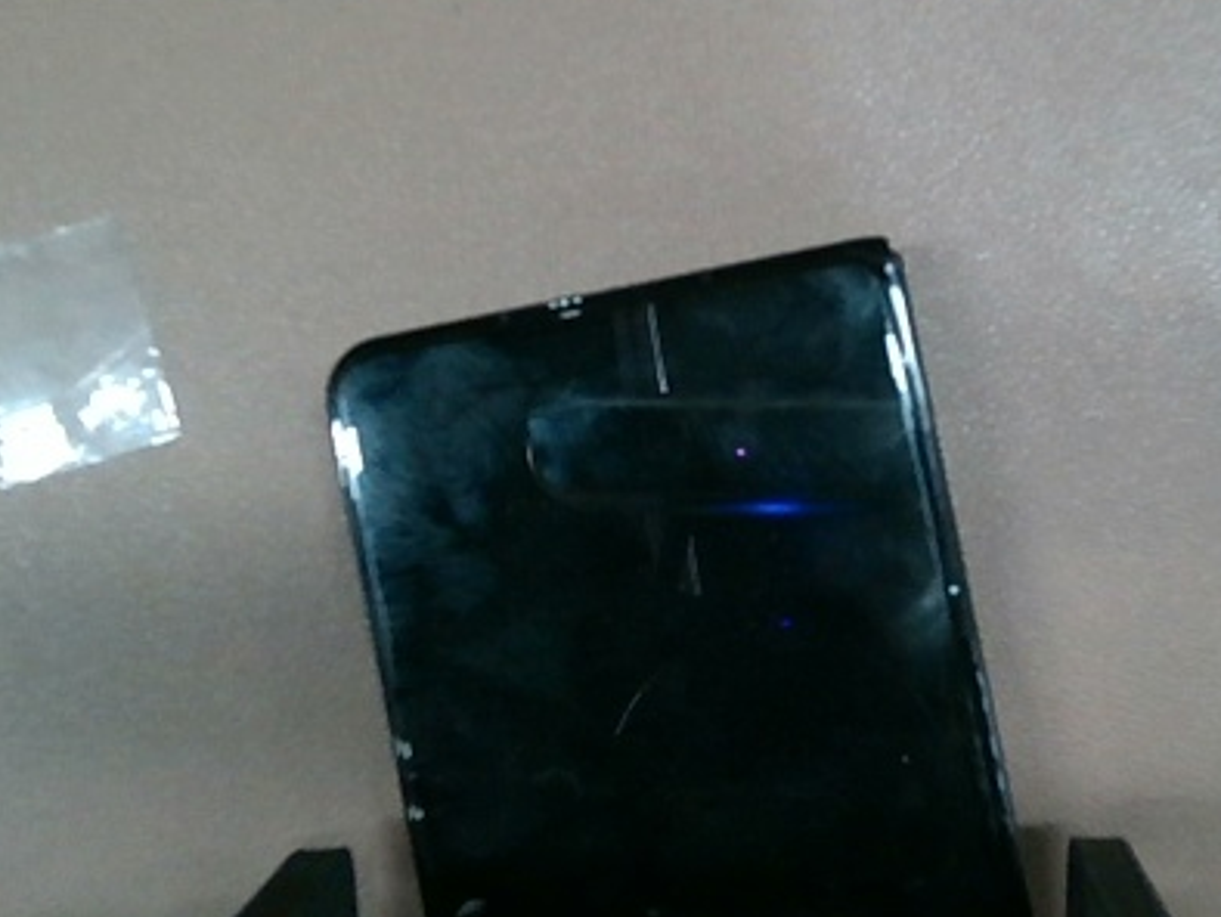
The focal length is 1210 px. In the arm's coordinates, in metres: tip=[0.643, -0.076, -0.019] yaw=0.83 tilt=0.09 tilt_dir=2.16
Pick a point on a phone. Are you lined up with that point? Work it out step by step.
Phone: at (677, 652)
Going straight down, the gripper lands at: (718, 867)
Gap right in the picture ~ -0.003 m
Gap up in the picture ~ 0.034 m
Picture right, in the arm's axes = (cos(yaw), sin(yaw)) = (cos(0.83), sin(0.83)) = (0.675, 0.738)
Picture up, in the arm's axes = (-sin(yaw), cos(yaw)) = (-0.738, 0.675)
Move = gap right * picture right + gap up * picture up = -0.003 * (0.675, 0.738) + 0.034 * (-0.738, 0.675) = (-0.027, 0.021) m
New position = tip + move = (0.643, -0.076) + (-0.027, 0.021) = (0.616, -0.055) m
Distance to move = sqrt((-0.027)**2 + 0.021**2) = 0.034 m
Lined up (within 0.02 m)? 0.034 >= 0.02, so no
